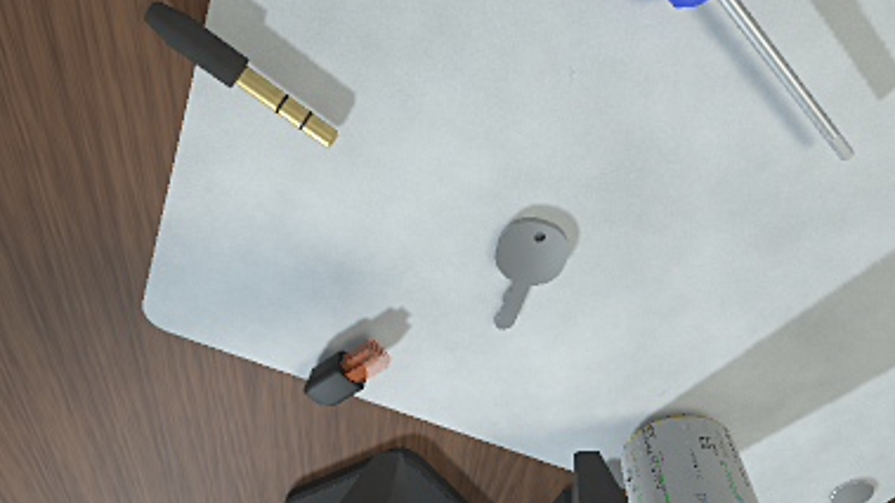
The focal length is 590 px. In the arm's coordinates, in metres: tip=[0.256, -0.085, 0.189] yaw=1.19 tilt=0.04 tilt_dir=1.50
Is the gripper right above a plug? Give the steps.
Plug: at (345, 374)
Spot straight below the gripper: (494, 253)
Gap right in the image ≈ -0.059 m
Gap up in the image ≈ -0.045 m
Image right, in the arm's axes = (cos(yaw), sin(yaw)) = (cos(1.19), sin(1.19)) = (0.372, 0.928)
Image up, in the arm's axes = (-sin(yaw), cos(yaw)) = (-0.928, 0.372)
Move = gap right × image right + gap up × image up = -0.059 × (0.372, 0.928) + (-0.045) × (-0.928, 0.372) = (0.020, -0.071) m
New position = tip + move = (0.256, -0.085) + (0.020, -0.071) = (0.276, -0.156) m
Distance to move = √(0.020² + (-0.071)²) = 0.074 m
Lined up (within 0.02 m)? 0.074 ≥ 0.02, so no
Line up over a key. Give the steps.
Key: at (527, 260)
Spot straight below the gripper: (494, 253)
Gap right in the image ≈ 0.012 m
Gap up in the image ≈ -0.001 m
Image right, in the arm's axes = (cos(yaw), sin(yaw)) = (cos(1.19), sin(1.19)) = (0.372, 0.928)
Image up, in the arm's axes = (-sin(yaw), cos(yaw)) = (-0.928, 0.372)
Move = gap right × image right + gap up × image up = 0.012 × (0.372, 0.928) + (-0.001) × (-0.928, 0.372) = (0.005, 0.011) m
New position = tip + move = (0.256, -0.085) + (0.005, 0.011) = (0.261, -0.074) m
Distance to move = √(0.005² + 0.011²) = 0.012 m
Lined up before moving (within 0.02 m)? 0.012 < 0.02, so yes
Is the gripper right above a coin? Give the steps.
Coin: at (851, 494)
Spot straight below the gripper: (494, 253)
Gap right in the image ≈ 0.179 m
Gap up in the image ≈ -0.149 m
Image right, in the arm's axes = (cos(yaw), sin(yaw)) = (cos(1.19), sin(1.19)) = (0.372, 0.928)
Image up, in the arm's axes = (-sin(yaw), cos(yaw)) = (-0.928, 0.372)
Move = gap right × image right + gap up × image up = 0.179 × (0.372, 0.928) + (-0.149) × (-0.928, 0.372) = (0.205, 0.111) m
New position = tip + move = (0.256, -0.085) + (0.205, 0.111) = (0.461, 0.026) m
Distance to move = √(0.205² + 0.111²) = 0.233 m
Lined up (within 0.02 m)? 0.233 ≥ 0.02, so no
